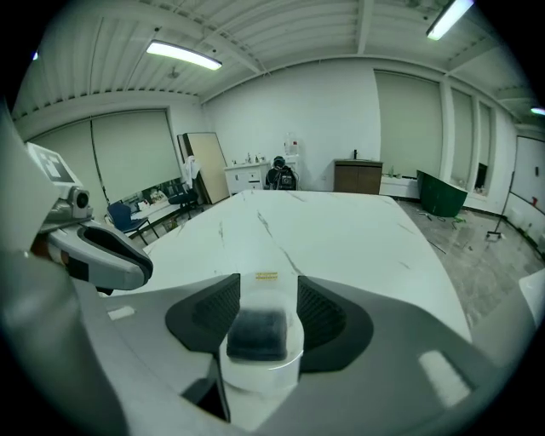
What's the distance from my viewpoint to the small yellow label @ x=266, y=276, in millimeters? Somewhere near 196 mm.
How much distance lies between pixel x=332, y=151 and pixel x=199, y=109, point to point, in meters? roughly 3.710 m
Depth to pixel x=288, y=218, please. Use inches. I'd estimate 14.2 in.
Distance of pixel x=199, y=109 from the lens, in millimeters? I'd say 2765 mm.
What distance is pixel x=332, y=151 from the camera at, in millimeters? 2236 mm from the camera.
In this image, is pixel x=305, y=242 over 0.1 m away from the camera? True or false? True.
